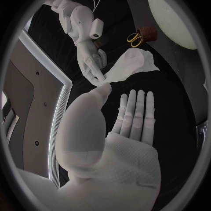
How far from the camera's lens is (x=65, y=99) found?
1224 mm

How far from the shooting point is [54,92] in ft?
3.29

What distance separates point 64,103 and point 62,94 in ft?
0.61

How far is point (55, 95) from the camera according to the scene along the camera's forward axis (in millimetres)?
1010

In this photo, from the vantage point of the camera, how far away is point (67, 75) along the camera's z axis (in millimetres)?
1282

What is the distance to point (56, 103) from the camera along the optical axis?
1018 millimetres

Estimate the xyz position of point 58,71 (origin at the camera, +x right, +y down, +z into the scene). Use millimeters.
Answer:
(-1134, -658, 1060)

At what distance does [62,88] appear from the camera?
45.93 inches

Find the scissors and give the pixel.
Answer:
[134, 39]

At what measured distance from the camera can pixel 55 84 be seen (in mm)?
1011

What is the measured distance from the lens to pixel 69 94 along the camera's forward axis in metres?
1.31

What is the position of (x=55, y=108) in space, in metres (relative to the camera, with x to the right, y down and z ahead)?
(-1.074, 0.029, 0.993)
